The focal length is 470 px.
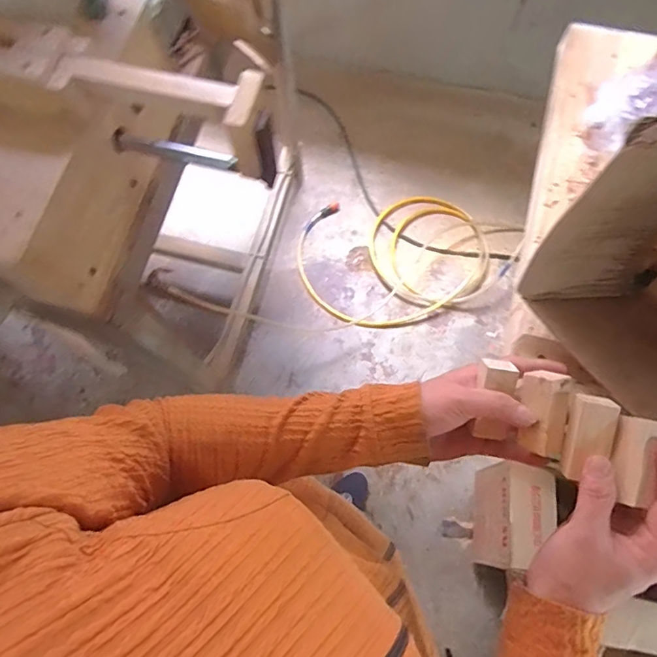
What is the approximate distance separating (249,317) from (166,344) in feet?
1.532

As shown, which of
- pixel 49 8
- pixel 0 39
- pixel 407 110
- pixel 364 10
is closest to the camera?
pixel 0 39

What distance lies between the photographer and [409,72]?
157.1 cm

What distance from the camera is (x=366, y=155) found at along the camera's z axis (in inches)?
65.11

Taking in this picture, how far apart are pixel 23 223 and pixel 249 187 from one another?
1.067m

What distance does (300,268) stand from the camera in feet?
4.976

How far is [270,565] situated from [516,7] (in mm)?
1726

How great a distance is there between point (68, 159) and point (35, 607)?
0.452 metres

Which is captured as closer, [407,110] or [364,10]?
[364,10]

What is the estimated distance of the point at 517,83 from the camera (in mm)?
1569

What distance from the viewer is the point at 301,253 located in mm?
1528

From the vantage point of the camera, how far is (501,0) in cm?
142.5

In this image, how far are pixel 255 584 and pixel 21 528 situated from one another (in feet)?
0.334

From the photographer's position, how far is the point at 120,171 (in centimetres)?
58.1

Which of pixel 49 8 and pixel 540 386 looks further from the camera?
pixel 49 8

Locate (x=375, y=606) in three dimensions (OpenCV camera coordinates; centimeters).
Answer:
(2.6, 15.1, 25.6)

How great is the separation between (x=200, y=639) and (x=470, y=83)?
5.815ft

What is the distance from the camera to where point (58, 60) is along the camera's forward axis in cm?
46.9

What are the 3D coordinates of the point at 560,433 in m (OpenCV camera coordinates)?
(0.177, 0.080, 0.361)

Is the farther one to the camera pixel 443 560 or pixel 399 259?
pixel 399 259

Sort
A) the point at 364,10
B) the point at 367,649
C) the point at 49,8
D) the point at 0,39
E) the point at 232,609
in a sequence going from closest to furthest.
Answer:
the point at 232,609 → the point at 367,649 → the point at 0,39 → the point at 49,8 → the point at 364,10

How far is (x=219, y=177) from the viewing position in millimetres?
1410

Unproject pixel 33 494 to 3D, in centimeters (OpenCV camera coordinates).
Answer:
(-12.9, 7.3, 20.7)
